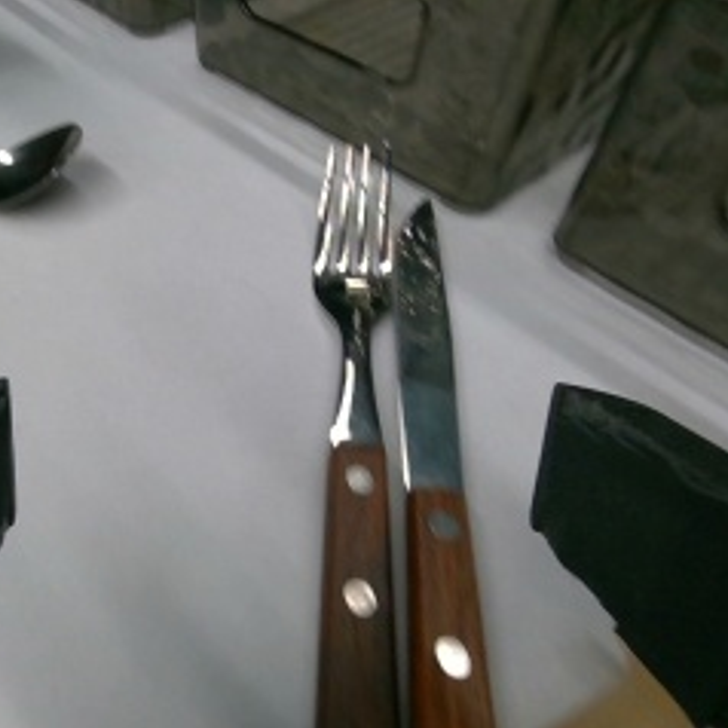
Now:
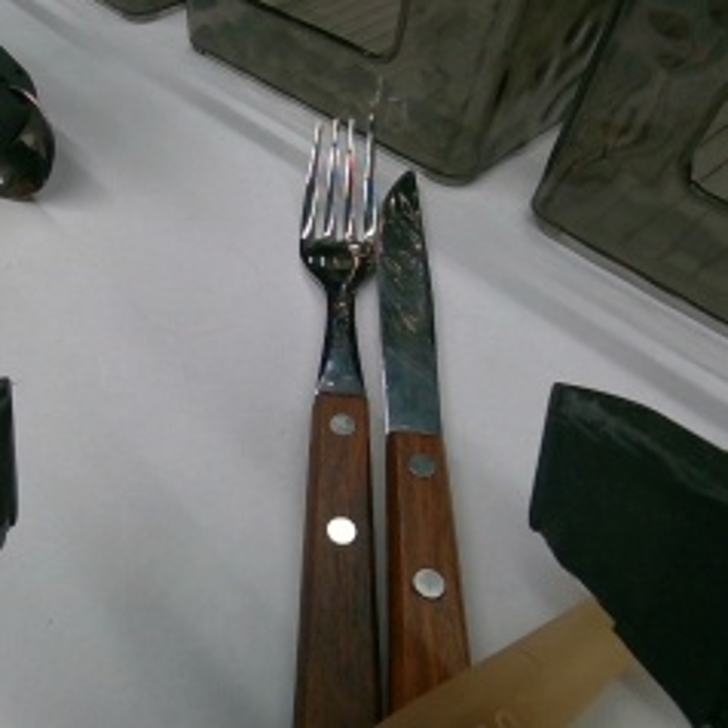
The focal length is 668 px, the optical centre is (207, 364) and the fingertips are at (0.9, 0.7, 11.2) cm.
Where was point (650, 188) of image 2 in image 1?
[677, 220]
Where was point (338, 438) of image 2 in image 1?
[355, 496]
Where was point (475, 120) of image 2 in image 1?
[495, 147]
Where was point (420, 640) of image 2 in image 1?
[444, 724]
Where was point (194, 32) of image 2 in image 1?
[202, 49]
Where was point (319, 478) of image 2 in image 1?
[336, 537]
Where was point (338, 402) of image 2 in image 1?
[354, 454]
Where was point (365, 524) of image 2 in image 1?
[384, 586]
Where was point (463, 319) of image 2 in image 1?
[483, 358]
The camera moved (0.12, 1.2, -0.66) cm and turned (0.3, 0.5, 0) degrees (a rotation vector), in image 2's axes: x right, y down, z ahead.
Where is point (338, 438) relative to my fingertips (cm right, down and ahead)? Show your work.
Match in image 1: (355, 496)
Lens distortion: small
With the camera's turn undone = (355, 496) rotated by (-0.3, -0.5, 0) degrees = (349, 499)
Parallax in y = 499 − 438 = 61 px
Pixels from centre = 499 − 364 = 135 px
Depth = (focal length × move down − pixels from centre × move ahead) / parallax = (668 × 1.2 − 135 × (-0.66)) / 61 = (801.6 − (-89.1)) / 61 = 890.7 / 61 = 14.6 cm
Right of the camera = (x − centre x) × depth / focal length = (338 − 207) × 14.6 / 668 = 2.9 cm
Down from the camera = (y − centre y) × depth / focal length = (438 − 364) × 14.6 / 668 = 1.6 cm
Offset = (right, down, depth) − fingertips = (2.9, 1.6, 14.6) − (0.9, 0.7, 11.2) = (2.0, 0.9, 3.4) cm
Would closing now pinch that exact spot? no
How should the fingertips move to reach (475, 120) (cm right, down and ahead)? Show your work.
Match in image 1: (495, 147)
Lens distortion: small
With the camera's turn undone = (495, 147) rotated by (-0.3, -0.5, 0) degrees = (488, 152)
Parallax in y = 152 − 120 = 32 px
Pixels from centre = 152 − 364 = -212 px
Depth = (focal length × move down − pixels from centre × move ahead) / parallax = (668 × 1.2 − (-212) × (-0.66)) / 32 = (801.6 − 139.92) / 32 = 661.68 / 32 = 20.7 cm
Right of the camera = (x − centre x) × depth / focal length = (475 − 207) × 20.7 / 668 = 8.3 cm
Down from the camera = (y − centre y) × depth / focal length = (120 − 364) × 20.7 / 668 = -7.6 cm
Offset = (right, down, depth) − fingertips = (8.3, -7.6, 20.7) − (0.9, 0.7, 11.2) = (7.4, -8.3, 9.5) cm
Would closing now pinch that exact spot? no
